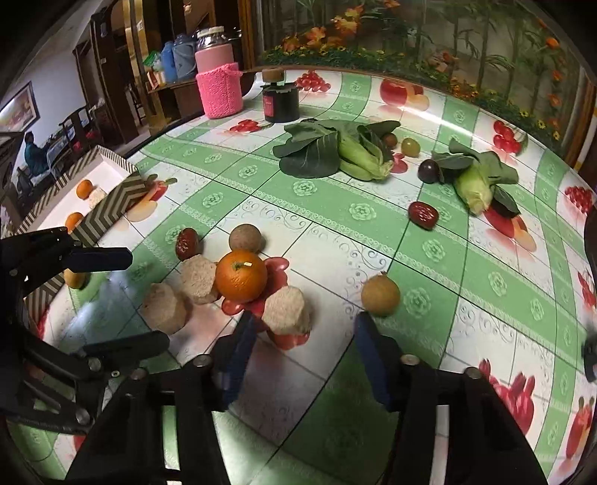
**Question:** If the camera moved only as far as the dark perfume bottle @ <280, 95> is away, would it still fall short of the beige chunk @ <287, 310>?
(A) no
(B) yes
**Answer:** A

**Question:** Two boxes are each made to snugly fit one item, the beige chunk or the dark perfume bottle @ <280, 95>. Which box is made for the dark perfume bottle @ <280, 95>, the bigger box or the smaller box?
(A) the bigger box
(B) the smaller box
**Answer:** A

